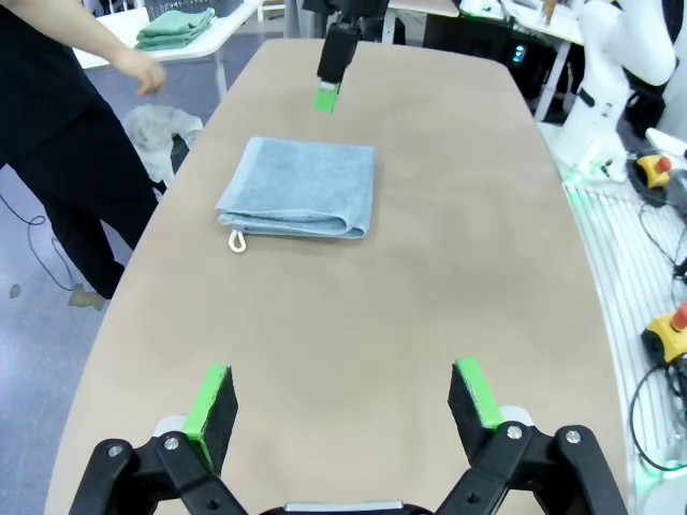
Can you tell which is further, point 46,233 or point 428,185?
point 46,233

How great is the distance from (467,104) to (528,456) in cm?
72.4

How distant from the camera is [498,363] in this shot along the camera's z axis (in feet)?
1.240

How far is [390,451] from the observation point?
0.325 m

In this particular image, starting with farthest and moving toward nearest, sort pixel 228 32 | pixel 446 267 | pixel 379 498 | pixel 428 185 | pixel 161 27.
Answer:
1. pixel 228 32
2. pixel 161 27
3. pixel 428 185
4. pixel 446 267
5. pixel 379 498

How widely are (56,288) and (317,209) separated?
1573mm

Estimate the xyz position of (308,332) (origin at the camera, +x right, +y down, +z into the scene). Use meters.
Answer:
(-0.034, 0.069, 0.396)

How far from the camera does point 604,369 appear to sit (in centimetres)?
37.0

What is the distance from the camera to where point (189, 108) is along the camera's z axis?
2.239 metres

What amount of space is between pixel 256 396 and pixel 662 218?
39.57 inches

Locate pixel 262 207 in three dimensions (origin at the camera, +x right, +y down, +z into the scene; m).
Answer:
(-0.104, -0.075, 0.497)

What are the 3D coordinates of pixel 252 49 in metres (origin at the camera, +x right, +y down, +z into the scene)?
(-0.728, -1.761, 2.796)

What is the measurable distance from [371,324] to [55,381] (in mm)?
1444

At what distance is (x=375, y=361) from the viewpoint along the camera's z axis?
378 millimetres

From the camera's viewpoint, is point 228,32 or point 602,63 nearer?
point 602,63

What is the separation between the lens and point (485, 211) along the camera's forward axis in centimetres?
50.9

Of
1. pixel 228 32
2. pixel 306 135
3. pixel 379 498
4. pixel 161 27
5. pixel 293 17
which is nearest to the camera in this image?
pixel 379 498

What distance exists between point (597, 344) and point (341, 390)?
0.308 metres

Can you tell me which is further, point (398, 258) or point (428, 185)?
point (428, 185)

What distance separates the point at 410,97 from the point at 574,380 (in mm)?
565

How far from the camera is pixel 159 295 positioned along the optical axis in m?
0.414

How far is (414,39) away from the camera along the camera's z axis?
256.6 centimetres

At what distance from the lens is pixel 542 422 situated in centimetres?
33.8
